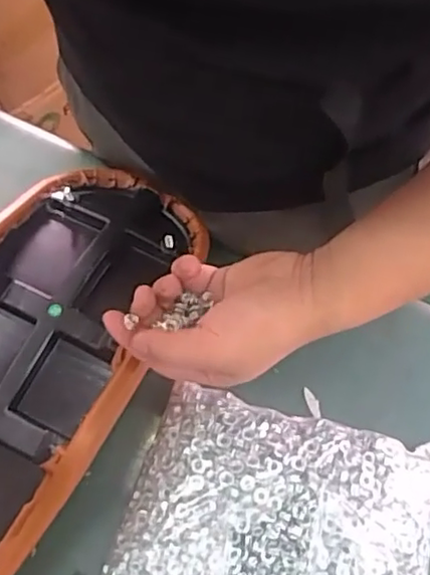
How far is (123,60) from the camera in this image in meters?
0.357

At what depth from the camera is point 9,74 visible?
82.5 cm

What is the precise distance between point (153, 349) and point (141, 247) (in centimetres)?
18.1

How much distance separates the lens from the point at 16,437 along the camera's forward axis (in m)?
0.494

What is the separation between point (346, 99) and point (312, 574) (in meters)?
0.338

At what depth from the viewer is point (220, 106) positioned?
0.359 meters

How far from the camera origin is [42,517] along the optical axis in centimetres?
46.1

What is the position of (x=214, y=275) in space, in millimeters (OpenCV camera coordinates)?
(0, -8, 451)

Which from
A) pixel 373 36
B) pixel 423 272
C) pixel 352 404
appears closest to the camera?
pixel 373 36

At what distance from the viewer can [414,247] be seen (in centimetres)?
36.9

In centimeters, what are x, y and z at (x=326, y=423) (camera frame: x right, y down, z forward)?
(9.4, 11.5, 53.0)

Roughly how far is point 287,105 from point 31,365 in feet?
0.970

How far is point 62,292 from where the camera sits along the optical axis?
0.528 meters

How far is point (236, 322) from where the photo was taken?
15.34 inches

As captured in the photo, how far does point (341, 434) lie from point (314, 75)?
0.306 m

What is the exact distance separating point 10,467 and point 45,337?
0.346 ft

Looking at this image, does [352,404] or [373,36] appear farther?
[352,404]

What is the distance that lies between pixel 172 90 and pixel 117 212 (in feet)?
0.778

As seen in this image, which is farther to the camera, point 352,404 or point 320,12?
point 352,404

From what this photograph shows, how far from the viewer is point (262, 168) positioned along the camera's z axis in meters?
0.417

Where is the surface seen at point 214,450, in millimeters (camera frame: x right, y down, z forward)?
(0, 131, 503)

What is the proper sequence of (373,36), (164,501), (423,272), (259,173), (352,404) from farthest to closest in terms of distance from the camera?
(352,404) → (164,501) → (259,173) → (423,272) → (373,36)

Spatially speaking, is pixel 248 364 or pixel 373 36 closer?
pixel 373 36
